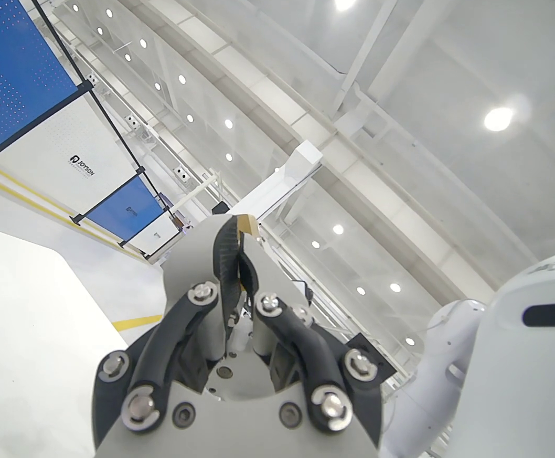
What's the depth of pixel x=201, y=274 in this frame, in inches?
About 4 inches.
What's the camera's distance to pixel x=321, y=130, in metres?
About 5.67 metres.
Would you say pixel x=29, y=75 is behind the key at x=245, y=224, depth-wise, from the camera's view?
Yep.
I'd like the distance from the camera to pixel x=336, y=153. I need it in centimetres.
About 559 centimetres.
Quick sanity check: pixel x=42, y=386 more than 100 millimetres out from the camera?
Yep.
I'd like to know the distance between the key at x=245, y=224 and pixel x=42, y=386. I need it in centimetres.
About 37 centimetres.
